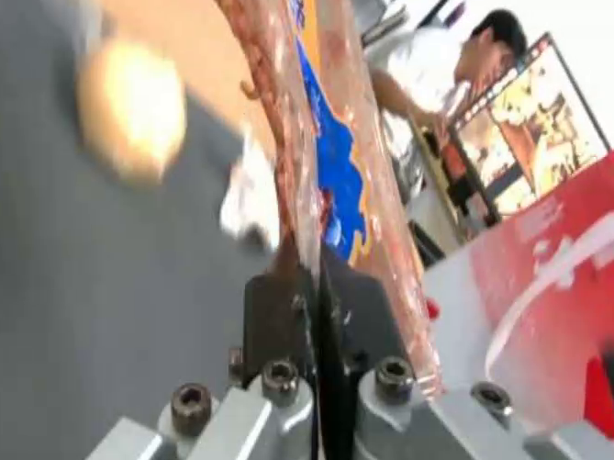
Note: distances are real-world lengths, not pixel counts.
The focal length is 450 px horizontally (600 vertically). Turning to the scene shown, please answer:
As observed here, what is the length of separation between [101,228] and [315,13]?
18.0 centimetres

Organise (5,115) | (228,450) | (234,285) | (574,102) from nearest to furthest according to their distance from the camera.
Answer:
(228,450)
(5,115)
(234,285)
(574,102)

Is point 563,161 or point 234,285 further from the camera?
point 563,161

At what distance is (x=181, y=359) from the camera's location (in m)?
0.271

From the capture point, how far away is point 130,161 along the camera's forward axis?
280 mm

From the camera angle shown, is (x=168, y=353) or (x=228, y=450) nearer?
(x=228, y=450)

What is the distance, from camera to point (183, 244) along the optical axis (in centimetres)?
32.4

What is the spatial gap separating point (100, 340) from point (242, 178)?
0.601 feet

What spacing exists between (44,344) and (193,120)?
238 mm

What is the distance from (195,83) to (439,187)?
141.5 cm

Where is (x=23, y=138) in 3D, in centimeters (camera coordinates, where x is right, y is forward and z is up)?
(-16.6, 24.8, 4.1)

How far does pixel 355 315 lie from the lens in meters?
0.115

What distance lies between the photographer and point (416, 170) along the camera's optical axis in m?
1.820

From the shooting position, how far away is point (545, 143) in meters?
1.545

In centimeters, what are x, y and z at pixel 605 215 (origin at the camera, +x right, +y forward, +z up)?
(23.0, 36.7, 0.8)

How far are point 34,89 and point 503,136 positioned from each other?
1524 millimetres

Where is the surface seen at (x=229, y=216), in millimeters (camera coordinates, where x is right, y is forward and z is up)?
(-65, 372, 9)

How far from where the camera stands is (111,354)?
0.762 feet

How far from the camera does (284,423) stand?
90 mm

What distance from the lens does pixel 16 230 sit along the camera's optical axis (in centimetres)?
21.9

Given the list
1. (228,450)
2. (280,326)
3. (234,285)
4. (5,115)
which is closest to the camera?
(228,450)

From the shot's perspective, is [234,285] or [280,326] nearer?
[280,326]

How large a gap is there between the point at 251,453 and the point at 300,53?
0.096 m
